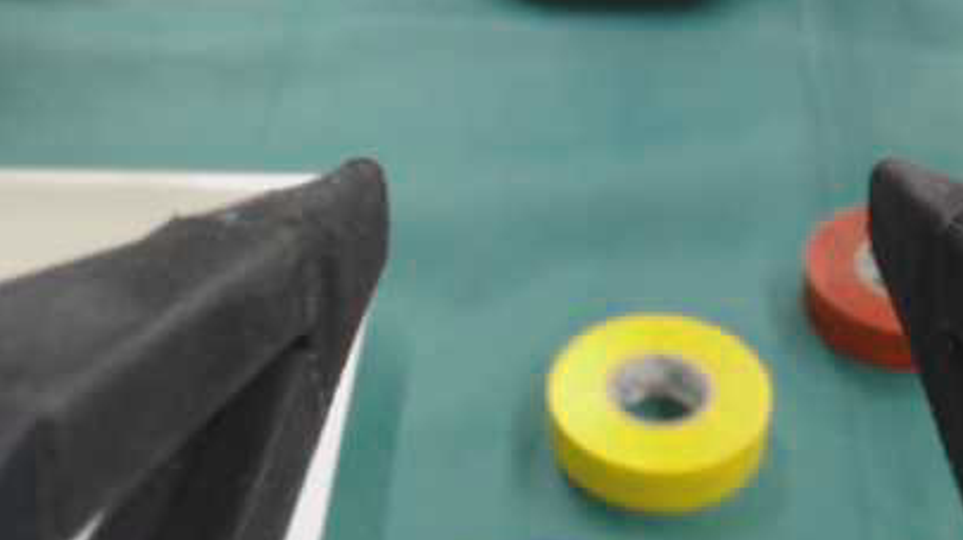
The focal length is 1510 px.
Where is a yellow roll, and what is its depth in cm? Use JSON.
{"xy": [657, 396], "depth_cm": 53.1}
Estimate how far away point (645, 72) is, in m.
0.710
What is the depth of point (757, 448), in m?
0.499
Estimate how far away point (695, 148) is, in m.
0.660
